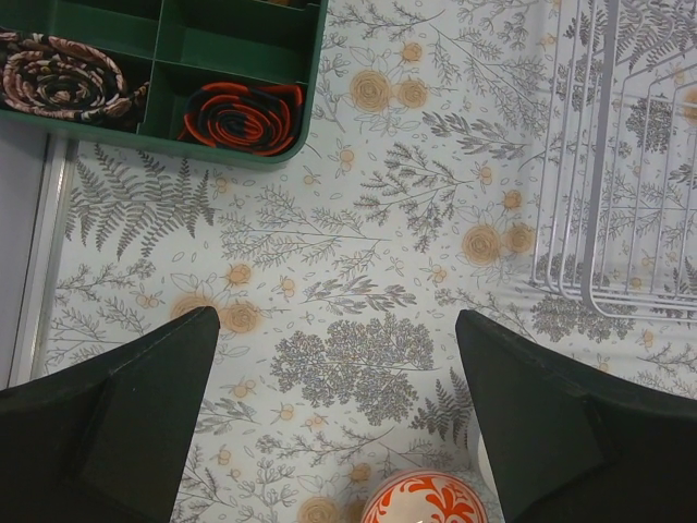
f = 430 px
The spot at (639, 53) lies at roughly 439 mm from the camera.
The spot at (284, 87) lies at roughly 316 mm from the camera.
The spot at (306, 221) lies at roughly 395 mm from the camera.
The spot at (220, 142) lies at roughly 331 mm from the camera.
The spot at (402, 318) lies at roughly 410 mm from the camera.
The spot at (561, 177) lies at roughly 429 mm from the camera.
